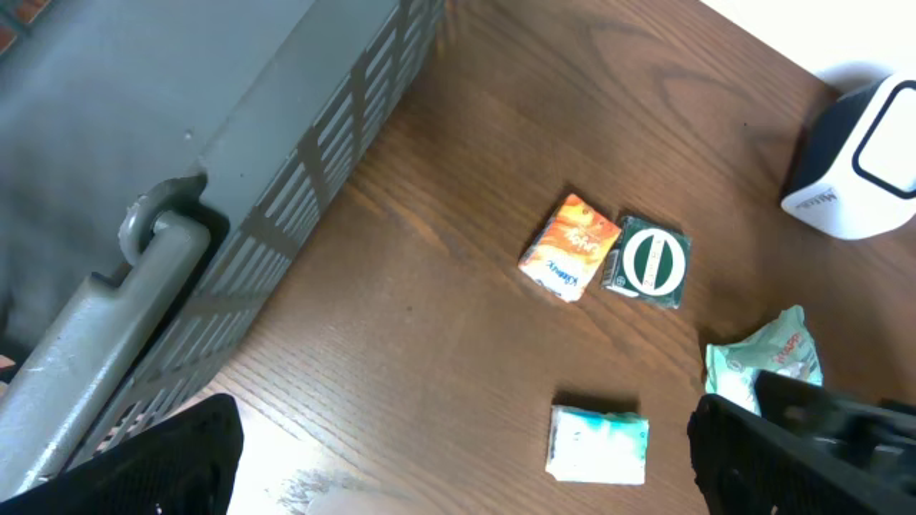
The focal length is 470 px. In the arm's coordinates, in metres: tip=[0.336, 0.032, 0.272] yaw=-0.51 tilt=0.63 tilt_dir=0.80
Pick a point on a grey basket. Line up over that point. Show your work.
Grey basket: at (39, 449)
Where the gripper would land: (392, 353)
Error right in the picture ≈ -0.078 m
Error up in the picture ≈ -0.004 m
Picture right, in the arm's axes = (cos(yaw), sin(yaw)) = (cos(-0.51), sin(-0.51)) = (0.873, -0.488)
Picture up, in the arm's axes = (-sin(yaw), cos(yaw)) = (0.488, 0.873)
Move = error right × picture right + error up × picture up = -0.078 × (0.873, -0.488) + (-0.004) × (0.488, 0.873) = (-0.070, 0.035) m
New position = tip + move = (0.336, 0.032) + (-0.070, 0.035) = (0.266, 0.067) m
Length of the move = √((-0.070)² + 0.035²) = 0.078 m
Already lined up (within 0.02 m)? 0.078 ≥ 0.02, so no
